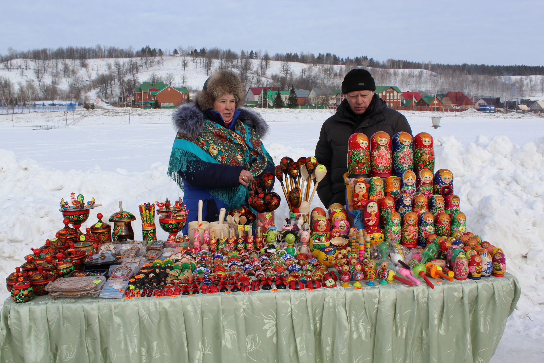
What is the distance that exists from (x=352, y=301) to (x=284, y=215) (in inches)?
121

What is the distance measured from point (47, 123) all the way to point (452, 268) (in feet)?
109

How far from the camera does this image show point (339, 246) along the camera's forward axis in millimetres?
2162

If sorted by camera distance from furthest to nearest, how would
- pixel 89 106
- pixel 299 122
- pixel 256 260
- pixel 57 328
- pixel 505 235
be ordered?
pixel 89 106, pixel 299 122, pixel 505 235, pixel 256 260, pixel 57 328

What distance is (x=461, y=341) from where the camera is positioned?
1.91 metres

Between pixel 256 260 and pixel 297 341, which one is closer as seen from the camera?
pixel 297 341

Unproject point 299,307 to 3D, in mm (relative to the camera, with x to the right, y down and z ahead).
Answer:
(129, 601, 1791)

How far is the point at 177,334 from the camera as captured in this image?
175 centimetres

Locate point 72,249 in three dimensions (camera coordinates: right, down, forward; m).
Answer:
(-1.10, 0.38, 2.07)

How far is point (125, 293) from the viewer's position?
5.81 ft

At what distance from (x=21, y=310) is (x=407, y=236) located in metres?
1.99

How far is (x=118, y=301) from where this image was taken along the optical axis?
5.67ft

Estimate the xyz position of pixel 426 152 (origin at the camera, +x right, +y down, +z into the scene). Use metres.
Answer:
(0.98, -0.18, 2.38)

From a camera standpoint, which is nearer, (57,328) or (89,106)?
(57,328)

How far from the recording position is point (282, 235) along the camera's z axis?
240cm

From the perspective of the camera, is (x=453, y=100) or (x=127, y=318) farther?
(x=453, y=100)

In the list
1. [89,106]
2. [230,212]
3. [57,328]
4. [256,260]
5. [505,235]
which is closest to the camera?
[57,328]

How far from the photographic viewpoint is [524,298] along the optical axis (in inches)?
131

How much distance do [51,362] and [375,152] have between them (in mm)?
2044

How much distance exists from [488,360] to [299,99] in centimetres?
5378

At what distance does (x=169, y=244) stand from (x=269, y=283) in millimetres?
849

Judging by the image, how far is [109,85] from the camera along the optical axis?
2633 inches

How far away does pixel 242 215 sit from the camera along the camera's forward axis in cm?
256
